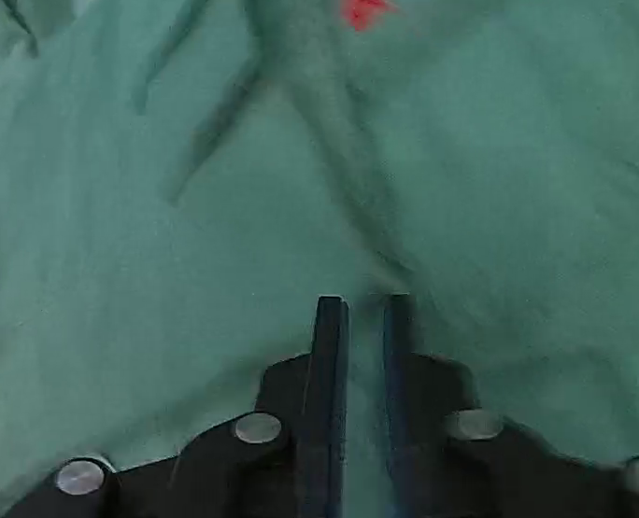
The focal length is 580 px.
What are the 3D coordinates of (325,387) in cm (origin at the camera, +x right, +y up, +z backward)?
(0.1, -2.2, -9.7)

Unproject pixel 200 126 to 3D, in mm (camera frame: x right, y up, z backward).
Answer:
(-35, 38, -163)

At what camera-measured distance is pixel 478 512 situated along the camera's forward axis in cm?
7.1

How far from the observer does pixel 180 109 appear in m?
0.17

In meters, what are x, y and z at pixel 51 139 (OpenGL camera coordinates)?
(-0.109, 0.045, -0.211)

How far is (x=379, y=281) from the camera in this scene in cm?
13.6

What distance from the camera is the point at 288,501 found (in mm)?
76

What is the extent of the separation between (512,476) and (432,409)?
2.1 centimetres

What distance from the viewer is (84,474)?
0.08 metres

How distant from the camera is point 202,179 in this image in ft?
0.54

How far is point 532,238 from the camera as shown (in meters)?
0.12

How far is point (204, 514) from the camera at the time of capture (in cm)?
6.9

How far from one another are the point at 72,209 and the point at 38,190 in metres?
0.03

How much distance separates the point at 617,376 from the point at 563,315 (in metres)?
0.02

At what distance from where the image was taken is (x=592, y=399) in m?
0.11
